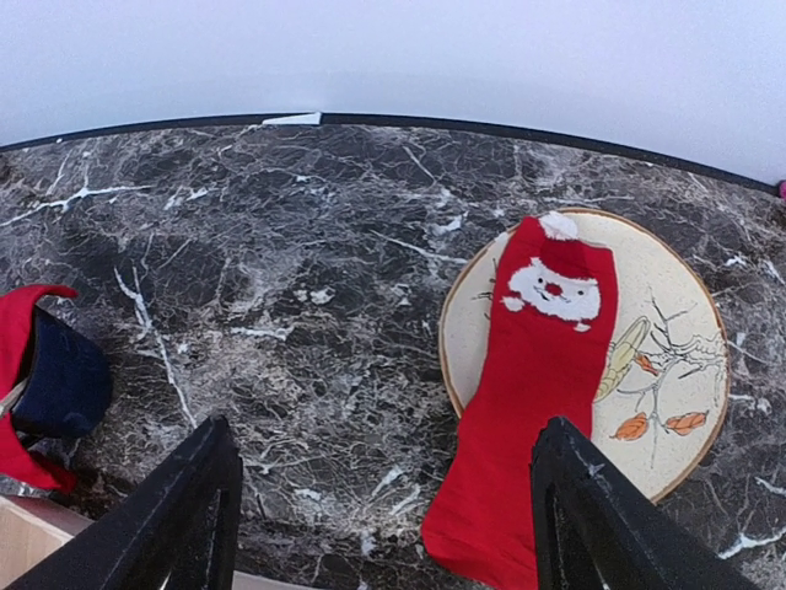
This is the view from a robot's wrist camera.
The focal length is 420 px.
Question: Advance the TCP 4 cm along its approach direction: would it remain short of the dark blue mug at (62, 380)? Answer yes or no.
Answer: Yes.

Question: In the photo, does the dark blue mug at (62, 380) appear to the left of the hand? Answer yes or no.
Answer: Yes.

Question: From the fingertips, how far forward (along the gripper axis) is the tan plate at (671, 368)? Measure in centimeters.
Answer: 11.8

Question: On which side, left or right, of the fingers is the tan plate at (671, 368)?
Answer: right

